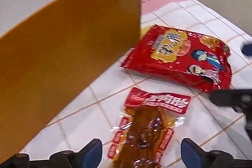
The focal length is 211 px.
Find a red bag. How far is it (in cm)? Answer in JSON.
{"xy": [182, 57], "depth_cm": 22.8}
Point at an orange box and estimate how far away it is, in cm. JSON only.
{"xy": [27, 62], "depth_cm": 15.0}
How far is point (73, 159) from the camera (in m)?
0.100
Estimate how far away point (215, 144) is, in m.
0.193
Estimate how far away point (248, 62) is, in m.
0.255
